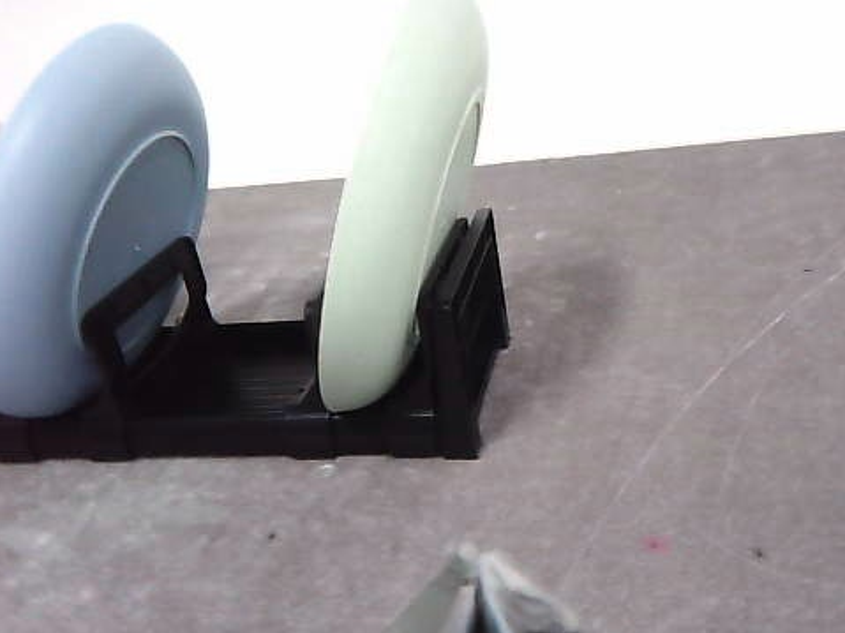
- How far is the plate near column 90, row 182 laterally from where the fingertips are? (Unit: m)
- 0.160 m left
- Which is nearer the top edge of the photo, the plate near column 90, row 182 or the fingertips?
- the plate near column 90, row 182
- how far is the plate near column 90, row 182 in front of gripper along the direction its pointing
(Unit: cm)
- 22.8 cm
